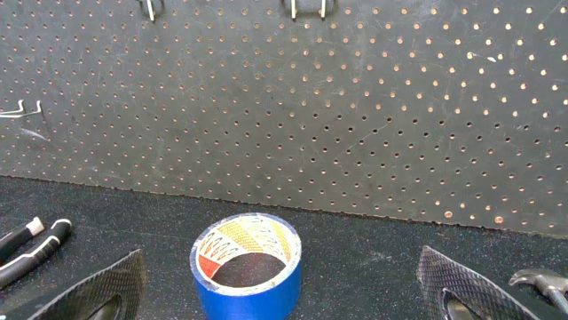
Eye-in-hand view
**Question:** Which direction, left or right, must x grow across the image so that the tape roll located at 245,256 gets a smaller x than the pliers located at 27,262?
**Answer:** left

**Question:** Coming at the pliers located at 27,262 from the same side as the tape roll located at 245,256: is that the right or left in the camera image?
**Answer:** right

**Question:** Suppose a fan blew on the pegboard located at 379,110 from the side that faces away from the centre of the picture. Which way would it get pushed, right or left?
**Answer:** left

